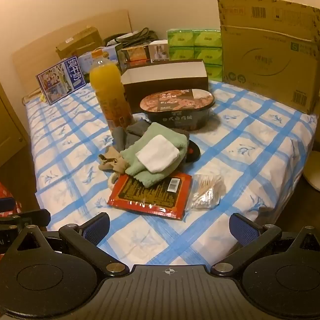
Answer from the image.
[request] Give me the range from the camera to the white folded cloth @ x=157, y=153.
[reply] about 0.384 metres
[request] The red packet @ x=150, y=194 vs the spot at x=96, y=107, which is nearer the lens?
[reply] the red packet @ x=150, y=194
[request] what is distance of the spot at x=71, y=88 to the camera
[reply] about 1.024 metres
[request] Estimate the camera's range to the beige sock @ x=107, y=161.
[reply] about 0.444 metres
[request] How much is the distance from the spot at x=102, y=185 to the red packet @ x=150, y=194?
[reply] about 0.137 metres
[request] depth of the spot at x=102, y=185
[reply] about 0.428 metres
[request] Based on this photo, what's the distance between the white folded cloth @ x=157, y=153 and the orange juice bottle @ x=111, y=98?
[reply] about 0.231 metres
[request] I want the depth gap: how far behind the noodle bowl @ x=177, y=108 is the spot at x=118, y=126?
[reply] about 0.088 metres
